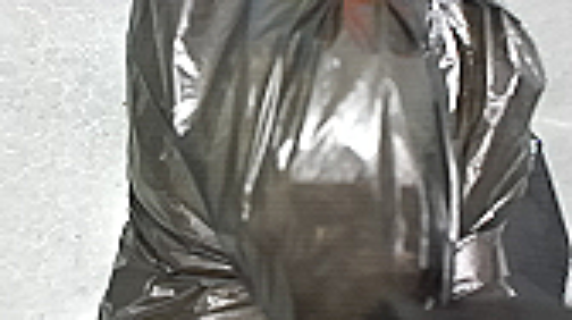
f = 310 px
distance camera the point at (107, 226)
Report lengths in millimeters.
663 millimeters
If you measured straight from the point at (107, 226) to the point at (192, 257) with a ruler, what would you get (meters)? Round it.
0.63 meters
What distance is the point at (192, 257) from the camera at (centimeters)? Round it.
14 centimeters
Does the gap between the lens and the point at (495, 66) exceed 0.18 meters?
no
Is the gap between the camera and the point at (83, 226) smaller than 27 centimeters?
no
